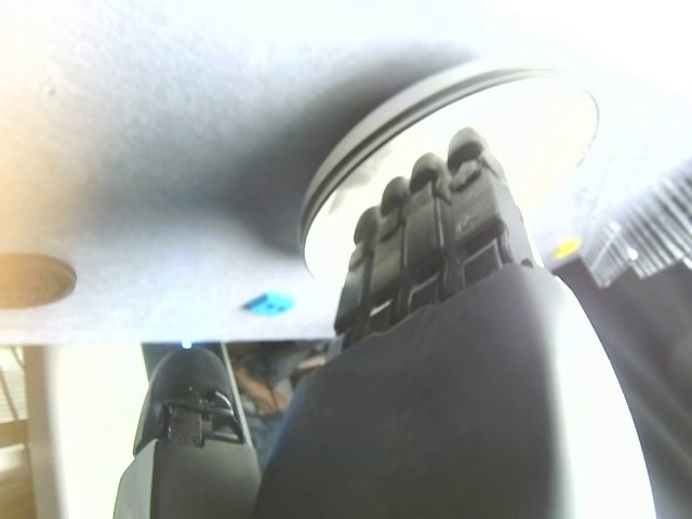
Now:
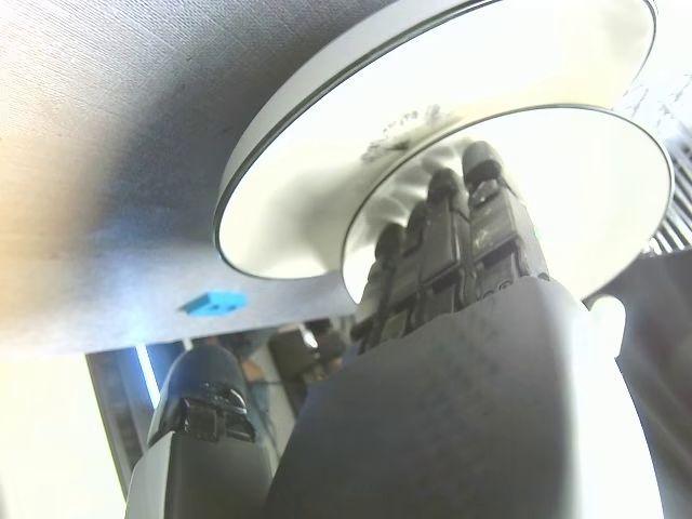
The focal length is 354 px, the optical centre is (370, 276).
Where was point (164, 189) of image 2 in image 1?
[264, 199]
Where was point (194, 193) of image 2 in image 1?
[280, 202]
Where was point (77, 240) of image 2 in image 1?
[201, 234]
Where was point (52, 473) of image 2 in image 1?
[109, 466]
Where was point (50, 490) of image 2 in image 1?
[106, 482]
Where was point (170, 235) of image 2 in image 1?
[257, 235]
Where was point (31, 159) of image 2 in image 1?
[199, 174]
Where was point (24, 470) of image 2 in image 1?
[85, 463]
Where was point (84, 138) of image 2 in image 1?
[231, 162]
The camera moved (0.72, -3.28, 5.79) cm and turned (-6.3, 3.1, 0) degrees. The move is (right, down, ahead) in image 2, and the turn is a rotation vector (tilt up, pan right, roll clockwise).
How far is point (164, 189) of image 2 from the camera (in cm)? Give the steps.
In image 1: (264, 199)
Lens distortion: small
Without the rotation = (264, 199) rotated by (6.3, -3.1, 0) degrees = (239, 155)
Shift in x = 239 - 164 = 75 px
Pixels from centre = 239 - 370 = -131 px
Depth = (focal length * move right - pixels from centre * move ahead) / shift = (354 * 0.72 - (-131) * 5.79) / 75 = (254.88 - (-758.49)) / 75 = 1013.37 / 75 = 13.5 cm
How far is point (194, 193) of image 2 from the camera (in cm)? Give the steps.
In image 1: (280, 202)
Lens distortion: small
Without the rotation = (280, 202) rotated by (6.3, -3.1, 0) degrees = (256, 159)
Shift in x = 256 - 194 = 62 px
Pixels from centre = 256 - 370 = -114 px
Depth = (focal length * move right - pixels from centre * move ahead) / shift = (354 * 0.72 - (-114) * 5.79) / 62 = (254.88 - (-660.06)) / 62 = 914.94 / 62 = 14.8 cm
